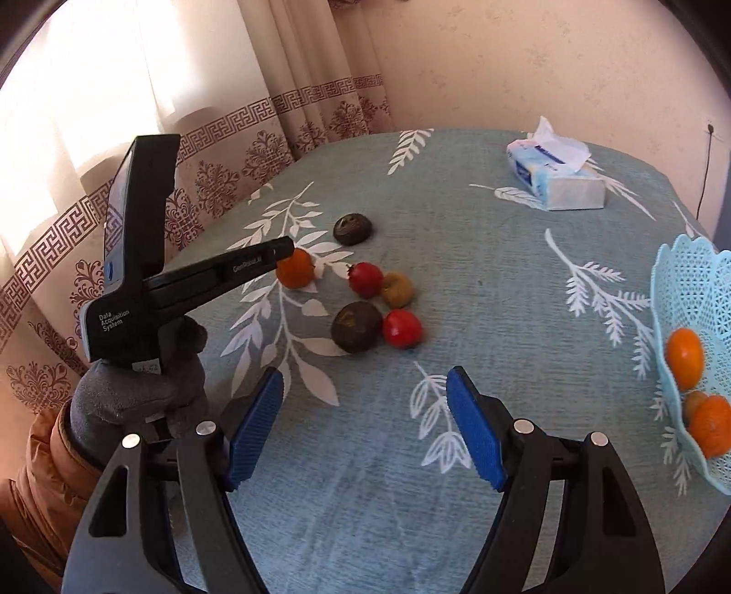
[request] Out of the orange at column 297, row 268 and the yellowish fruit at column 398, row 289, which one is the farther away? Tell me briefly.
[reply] The orange, I'd say.
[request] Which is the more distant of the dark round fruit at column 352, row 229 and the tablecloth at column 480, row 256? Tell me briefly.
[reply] That would be the dark round fruit.
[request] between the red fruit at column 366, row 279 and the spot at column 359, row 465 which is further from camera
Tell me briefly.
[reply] I think the red fruit at column 366, row 279.
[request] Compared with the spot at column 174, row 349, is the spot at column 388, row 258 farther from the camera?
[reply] yes
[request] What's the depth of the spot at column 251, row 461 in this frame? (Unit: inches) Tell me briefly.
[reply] About 2.9 in.
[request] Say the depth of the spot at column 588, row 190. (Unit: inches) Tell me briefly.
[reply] Its depth is about 8.8 in.
